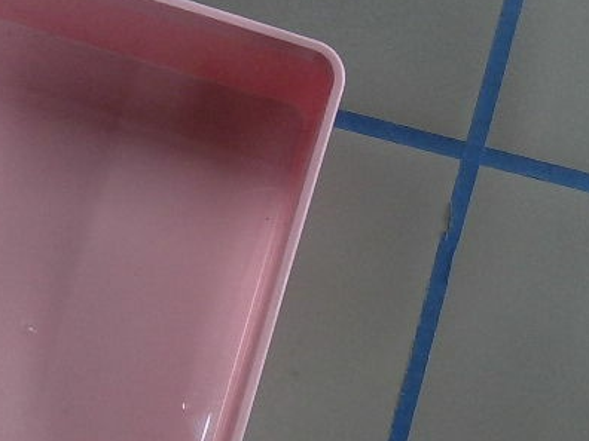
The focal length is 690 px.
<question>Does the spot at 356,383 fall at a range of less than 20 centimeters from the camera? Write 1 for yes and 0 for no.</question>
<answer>0</answer>
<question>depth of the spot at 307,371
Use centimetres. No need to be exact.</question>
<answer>The camera is 37 centimeters from the spot at 307,371.</answer>
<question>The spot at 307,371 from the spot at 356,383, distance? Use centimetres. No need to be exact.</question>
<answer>My estimate is 3 centimeters.</answer>
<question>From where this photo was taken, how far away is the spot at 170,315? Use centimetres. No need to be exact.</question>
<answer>Looks like 37 centimeters.</answer>
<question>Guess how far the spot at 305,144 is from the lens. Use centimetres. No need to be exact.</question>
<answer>The spot at 305,144 sits about 37 centimeters away.</answer>
